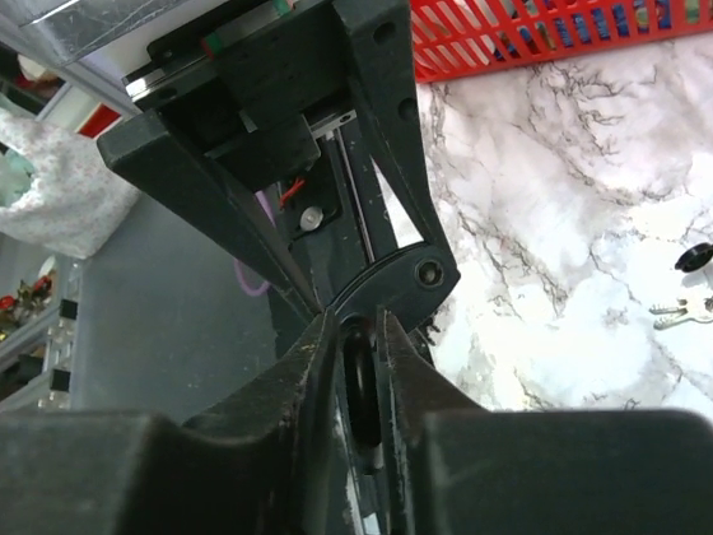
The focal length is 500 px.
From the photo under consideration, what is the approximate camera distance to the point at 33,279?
220.3cm

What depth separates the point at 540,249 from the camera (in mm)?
388

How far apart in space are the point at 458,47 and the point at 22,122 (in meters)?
0.575

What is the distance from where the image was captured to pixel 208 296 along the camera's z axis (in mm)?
611

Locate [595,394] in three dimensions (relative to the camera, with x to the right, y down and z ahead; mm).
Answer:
(161, 86, 331)

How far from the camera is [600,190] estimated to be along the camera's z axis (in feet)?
1.233

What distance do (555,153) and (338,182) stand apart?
0.761 ft

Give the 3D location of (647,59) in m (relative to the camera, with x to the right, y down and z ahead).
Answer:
(0.236, -0.169, 0.388)

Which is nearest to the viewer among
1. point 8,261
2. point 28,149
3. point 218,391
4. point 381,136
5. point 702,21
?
point 381,136

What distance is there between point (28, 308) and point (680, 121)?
222.7 centimetres

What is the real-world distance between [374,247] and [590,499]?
46.3cm

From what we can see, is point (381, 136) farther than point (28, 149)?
No

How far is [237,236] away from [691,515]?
6.75 inches

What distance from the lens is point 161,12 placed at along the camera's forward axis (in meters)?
0.102

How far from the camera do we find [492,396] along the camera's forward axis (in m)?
0.372

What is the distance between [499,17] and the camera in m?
0.392

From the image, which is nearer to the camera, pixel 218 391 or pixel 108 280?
pixel 218 391

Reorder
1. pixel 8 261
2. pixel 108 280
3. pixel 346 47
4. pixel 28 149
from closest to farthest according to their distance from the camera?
1. pixel 346 47
2. pixel 28 149
3. pixel 108 280
4. pixel 8 261

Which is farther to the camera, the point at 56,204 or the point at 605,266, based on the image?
the point at 56,204

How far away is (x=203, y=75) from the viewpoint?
15.7 cm

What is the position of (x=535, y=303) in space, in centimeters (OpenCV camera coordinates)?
(13.6, 2.8, 37.6)

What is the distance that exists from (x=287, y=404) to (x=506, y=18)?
15.85 inches

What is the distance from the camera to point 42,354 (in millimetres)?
817
